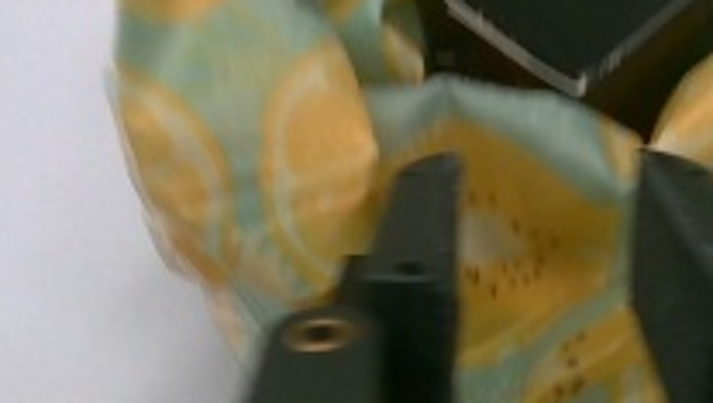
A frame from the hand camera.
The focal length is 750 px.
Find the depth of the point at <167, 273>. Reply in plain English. From the lens, the point at <167, 273> is about 18.4 centimetres away.
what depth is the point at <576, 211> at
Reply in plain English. The point at <576, 211> has a depth from the camera of 9.8 centimetres.
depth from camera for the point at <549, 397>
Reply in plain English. The distance from the camera to the point at <549, 397> is 9.9 centimetres.
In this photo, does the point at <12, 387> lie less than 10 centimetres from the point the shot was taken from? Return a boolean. false
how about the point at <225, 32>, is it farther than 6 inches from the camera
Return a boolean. false
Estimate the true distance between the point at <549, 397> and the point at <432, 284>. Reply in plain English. The real-world distance between the point at <549, 397> and the point at <432, 284> is approximately 3.5 centimetres.
